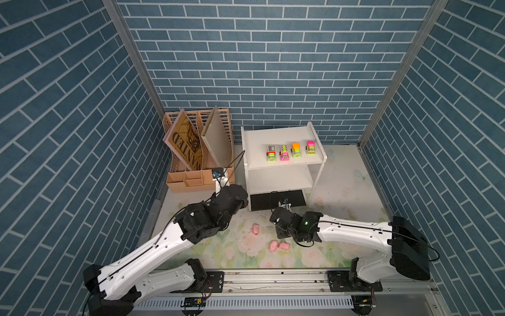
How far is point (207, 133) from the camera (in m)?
0.851
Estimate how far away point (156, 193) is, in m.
1.050
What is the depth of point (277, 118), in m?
1.120
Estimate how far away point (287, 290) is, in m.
0.743
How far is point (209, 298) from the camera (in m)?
0.720
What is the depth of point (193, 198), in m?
0.994
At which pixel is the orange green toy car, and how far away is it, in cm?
(295, 150), 69.7 cm
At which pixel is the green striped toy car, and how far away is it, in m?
(284, 156), 0.684 m
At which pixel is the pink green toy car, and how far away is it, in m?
(310, 147), 0.707 m
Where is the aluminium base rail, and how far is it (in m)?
(216, 282), 0.746 m
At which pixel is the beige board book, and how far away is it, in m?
(215, 134), 0.978 m
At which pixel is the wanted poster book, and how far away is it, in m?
(183, 136), 0.945 m
